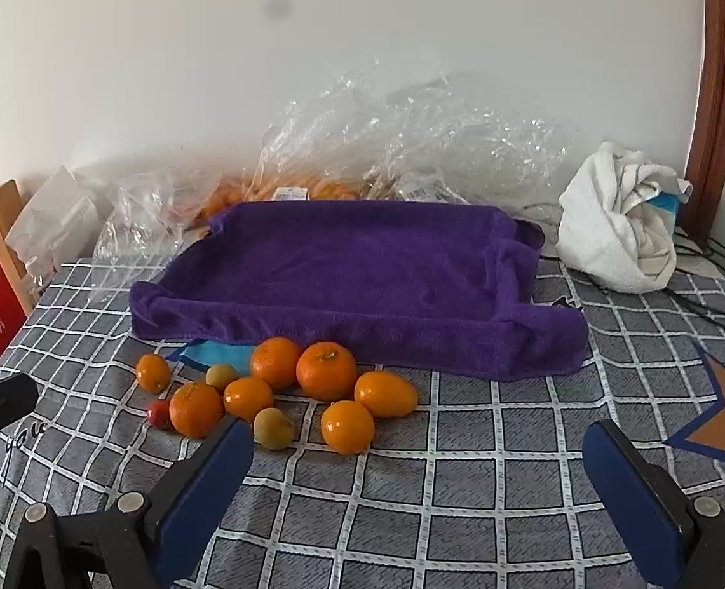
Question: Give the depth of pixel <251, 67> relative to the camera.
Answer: 0.515 m

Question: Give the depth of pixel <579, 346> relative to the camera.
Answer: 0.256 m

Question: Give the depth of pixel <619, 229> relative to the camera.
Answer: 0.308 m

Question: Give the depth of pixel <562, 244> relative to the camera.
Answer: 0.361 m

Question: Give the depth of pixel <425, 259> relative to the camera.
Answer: 0.394 m

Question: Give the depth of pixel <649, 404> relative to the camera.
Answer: 0.217 m

